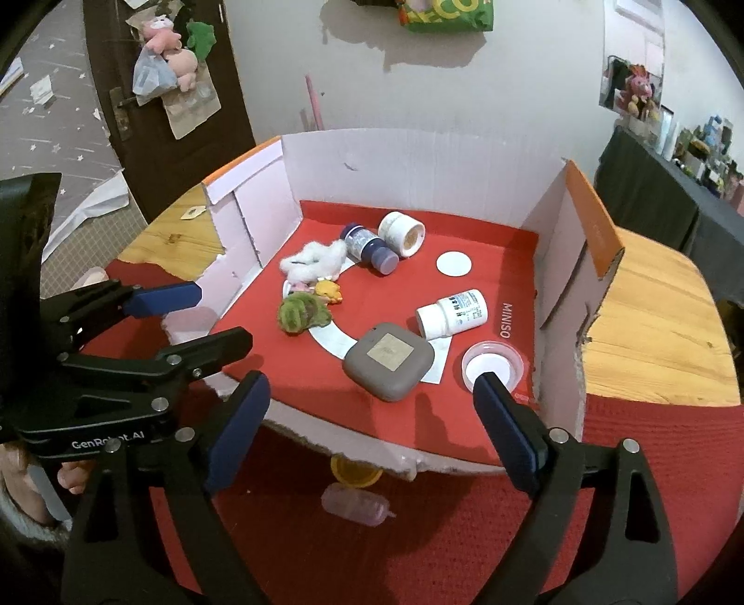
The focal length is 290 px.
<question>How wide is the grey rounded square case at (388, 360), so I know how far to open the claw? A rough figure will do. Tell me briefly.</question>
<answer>Somewhere near 4 cm.</answer>
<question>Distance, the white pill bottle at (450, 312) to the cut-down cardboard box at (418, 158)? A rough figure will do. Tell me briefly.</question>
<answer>Around 14 cm.</answer>
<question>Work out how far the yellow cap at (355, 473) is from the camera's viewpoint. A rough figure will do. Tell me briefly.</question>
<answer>About 14 cm from the camera.</answer>
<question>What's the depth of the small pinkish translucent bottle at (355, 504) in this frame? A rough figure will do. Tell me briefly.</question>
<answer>Around 11 cm.</answer>
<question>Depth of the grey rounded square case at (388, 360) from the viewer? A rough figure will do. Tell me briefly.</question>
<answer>Its depth is about 17 cm.</answer>
